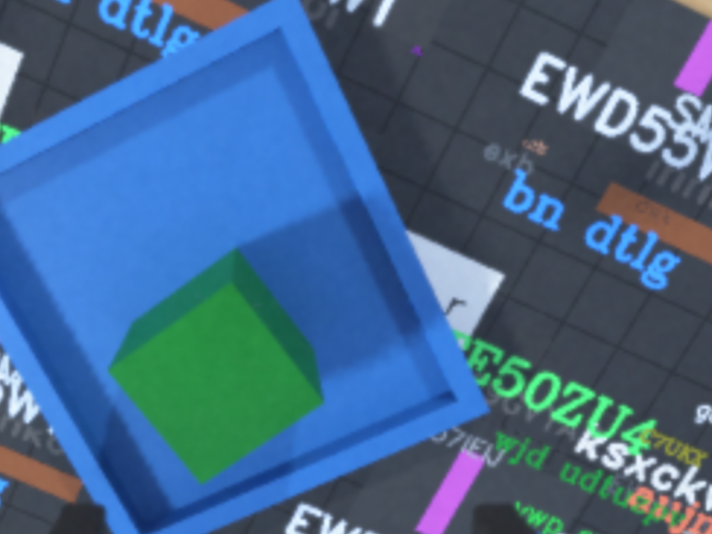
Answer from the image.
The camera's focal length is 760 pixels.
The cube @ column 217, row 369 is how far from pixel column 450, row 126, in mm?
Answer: Around 94 mm.
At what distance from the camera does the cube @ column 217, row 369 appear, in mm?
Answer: Around 184 mm.
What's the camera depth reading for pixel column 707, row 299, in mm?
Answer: Around 240 mm.
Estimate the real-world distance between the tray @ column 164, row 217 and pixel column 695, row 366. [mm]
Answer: Around 162 mm.
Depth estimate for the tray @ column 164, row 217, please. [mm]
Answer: Around 211 mm.
